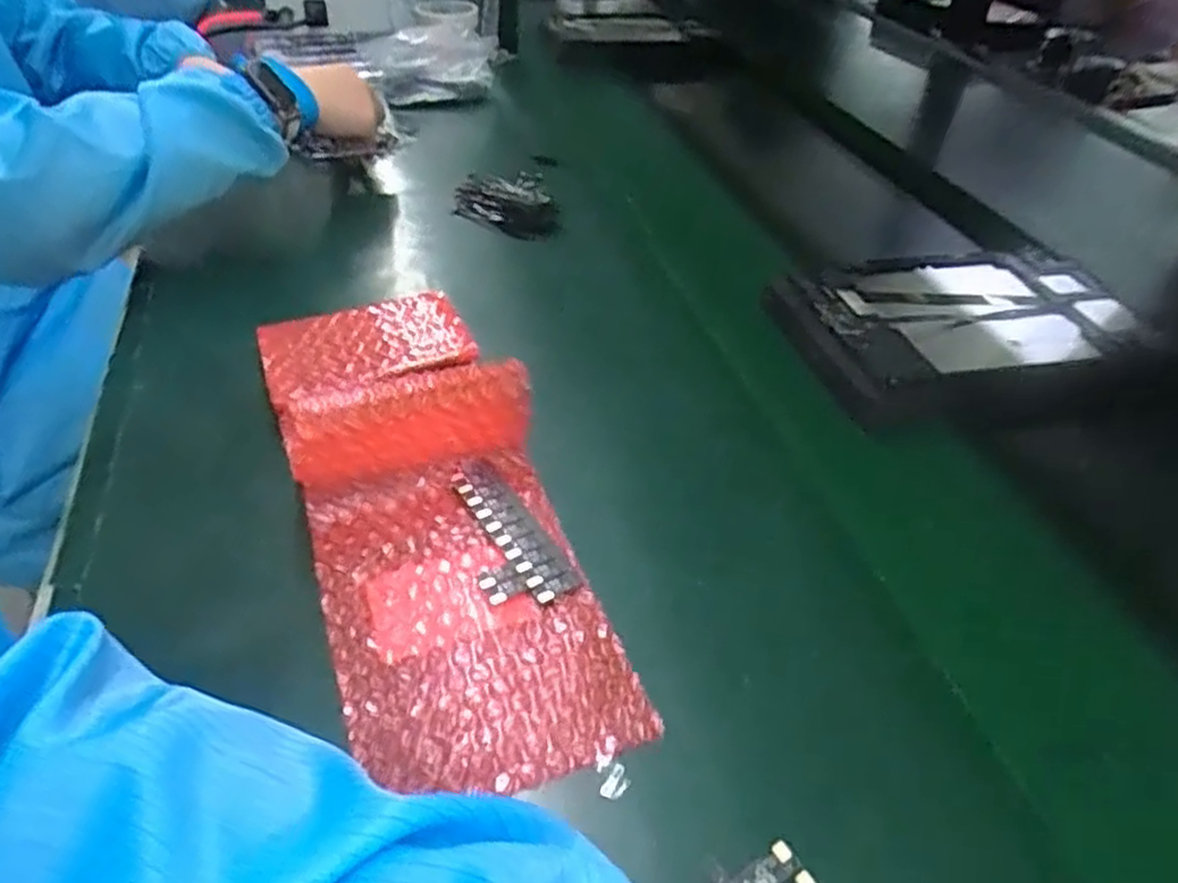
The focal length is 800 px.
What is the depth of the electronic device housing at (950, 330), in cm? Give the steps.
Opposite edges: (797, 351), (1136, 320)
Physical size ≈ 24.9 cm
Size in the image = √((1136 − 797)² + (351 − 320)²) = 340 px
Depth = focal length × physical size / size in the image = 800 × 24.9 / 340 = 58.6 cm
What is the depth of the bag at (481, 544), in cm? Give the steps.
Opposite edges: (404, 295), (518, 792)
Physical size ≈ 25.8 cm
Size in the image = √((518 − 404)² + (792 − 295)²) = 510 px
Depth = focal length × physical size / size in the image = 800 × 25.8 / 510 = 40.5 cm
